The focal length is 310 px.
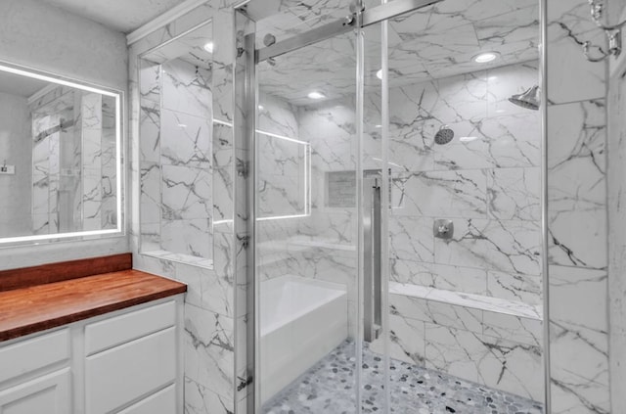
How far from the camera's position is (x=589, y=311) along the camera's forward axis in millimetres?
888

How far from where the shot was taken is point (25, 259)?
72.1 inches

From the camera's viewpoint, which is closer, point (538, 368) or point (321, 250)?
point (321, 250)

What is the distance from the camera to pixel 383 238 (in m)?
1.41

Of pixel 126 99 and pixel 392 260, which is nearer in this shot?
pixel 126 99

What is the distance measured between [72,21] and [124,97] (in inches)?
20.3

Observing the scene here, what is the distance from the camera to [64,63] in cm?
199

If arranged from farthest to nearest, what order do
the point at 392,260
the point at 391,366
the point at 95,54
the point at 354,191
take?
the point at 392,260 → the point at 391,366 → the point at 95,54 → the point at 354,191

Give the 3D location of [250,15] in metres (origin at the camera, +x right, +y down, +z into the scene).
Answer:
(-0.35, -1.07, 1.71)

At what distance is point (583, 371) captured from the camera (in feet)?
2.95

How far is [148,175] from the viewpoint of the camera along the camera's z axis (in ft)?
7.50

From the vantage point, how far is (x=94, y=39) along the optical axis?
2.12 meters

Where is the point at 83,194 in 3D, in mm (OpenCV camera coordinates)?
(-1544, -86, 2072)

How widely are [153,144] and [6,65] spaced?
85 cm

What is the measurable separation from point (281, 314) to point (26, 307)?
4.00 feet

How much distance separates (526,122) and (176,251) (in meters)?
3.05

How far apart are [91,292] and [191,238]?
99 centimetres

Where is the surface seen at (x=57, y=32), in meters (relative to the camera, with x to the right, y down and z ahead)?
(-1.62, -1.10, 1.95)

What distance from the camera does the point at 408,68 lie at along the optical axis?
8.72 feet

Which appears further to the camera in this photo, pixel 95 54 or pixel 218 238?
pixel 95 54

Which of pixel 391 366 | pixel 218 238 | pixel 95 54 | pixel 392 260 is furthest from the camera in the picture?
pixel 392 260

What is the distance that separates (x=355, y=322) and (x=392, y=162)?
6.44 feet

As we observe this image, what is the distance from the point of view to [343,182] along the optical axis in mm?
1460
